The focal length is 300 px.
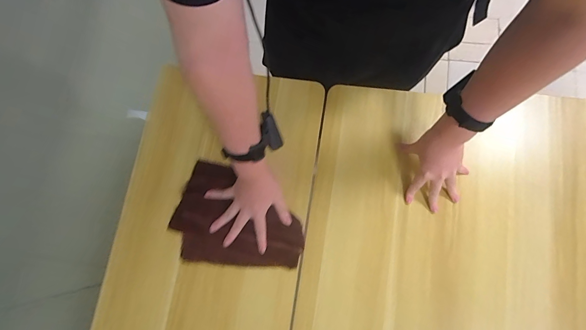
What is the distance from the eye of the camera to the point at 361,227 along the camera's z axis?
0.641 meters

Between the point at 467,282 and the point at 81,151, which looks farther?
the point at 81,151

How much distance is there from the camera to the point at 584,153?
66.5 centimetres

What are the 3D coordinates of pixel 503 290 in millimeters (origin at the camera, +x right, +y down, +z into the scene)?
(420, 248, 590)

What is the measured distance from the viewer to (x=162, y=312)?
2.095ft

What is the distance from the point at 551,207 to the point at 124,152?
1504 mm

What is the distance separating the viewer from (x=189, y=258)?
64.1 cm

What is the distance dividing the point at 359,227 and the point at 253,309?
0.282m

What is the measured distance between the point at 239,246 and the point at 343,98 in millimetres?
414

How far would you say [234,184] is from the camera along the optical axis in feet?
2.075

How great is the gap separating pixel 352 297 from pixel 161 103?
61.1cm

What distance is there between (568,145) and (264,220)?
0.705 meters

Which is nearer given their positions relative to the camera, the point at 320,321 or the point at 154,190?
the point at 320,321

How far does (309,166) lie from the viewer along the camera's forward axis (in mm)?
668

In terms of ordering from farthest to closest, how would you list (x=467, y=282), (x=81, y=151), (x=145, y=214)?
(x=81, y=151)
(x=145, y=214)
(x=467, y=282)

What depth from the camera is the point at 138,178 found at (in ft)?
2.301

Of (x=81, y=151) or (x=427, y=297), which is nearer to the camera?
(x=427, y=297)

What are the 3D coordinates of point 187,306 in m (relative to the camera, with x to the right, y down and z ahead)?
(-0.224, 0.299, 0.630)

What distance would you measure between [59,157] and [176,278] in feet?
2.530

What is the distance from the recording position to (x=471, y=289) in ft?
1.945

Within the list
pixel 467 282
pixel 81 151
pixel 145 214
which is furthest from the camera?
pixel 81 151

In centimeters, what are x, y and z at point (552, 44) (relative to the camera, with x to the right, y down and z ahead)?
(30.8, -14.2, 35.2)

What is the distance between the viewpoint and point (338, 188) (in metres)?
0.665
